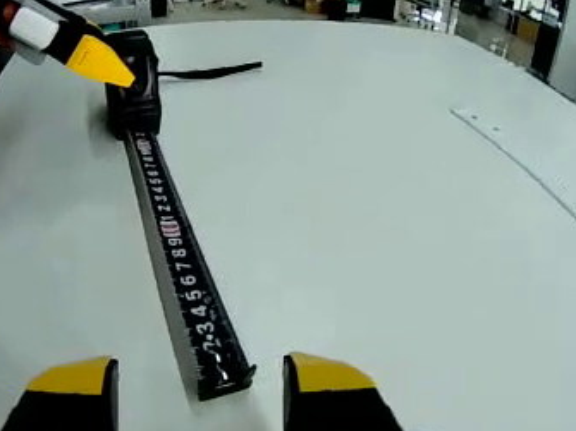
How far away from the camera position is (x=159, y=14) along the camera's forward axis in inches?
129.32

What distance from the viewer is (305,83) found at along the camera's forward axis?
1.396 feet

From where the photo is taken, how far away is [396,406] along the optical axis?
0.507ft

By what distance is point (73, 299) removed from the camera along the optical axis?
16.5 centimetres

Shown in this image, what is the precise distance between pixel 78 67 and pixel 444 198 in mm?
298

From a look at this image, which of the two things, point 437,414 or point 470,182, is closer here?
point 437,414

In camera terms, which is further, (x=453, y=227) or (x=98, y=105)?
(x=98, y=105)

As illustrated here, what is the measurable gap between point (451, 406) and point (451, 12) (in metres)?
6.47

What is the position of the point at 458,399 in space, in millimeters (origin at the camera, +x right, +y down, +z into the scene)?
(94, 95, 159)

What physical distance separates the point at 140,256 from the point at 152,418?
0.317 feet

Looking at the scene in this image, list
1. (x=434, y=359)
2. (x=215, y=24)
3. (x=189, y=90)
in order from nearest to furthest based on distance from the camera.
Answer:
(x=434, y=359)
(x=189, y=90)
(x=215, y=24)

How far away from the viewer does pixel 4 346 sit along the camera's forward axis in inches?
5.24

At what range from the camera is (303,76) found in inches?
17.46

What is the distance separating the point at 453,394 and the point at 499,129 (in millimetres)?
382

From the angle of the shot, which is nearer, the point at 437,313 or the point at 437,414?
the point at 437,414

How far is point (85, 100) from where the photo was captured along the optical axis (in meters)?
0.33

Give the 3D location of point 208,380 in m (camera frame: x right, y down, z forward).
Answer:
(-0.030, 0.069, 0.138)

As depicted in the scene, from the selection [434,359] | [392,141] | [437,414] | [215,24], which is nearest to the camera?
[437,414]

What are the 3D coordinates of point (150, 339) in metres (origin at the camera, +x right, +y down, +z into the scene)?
(-0.064, 0.061, 0.160)

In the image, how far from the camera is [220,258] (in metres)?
0.21

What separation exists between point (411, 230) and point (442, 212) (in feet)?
0.14

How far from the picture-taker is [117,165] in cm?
25.6

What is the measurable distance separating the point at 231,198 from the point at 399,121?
23.2cm
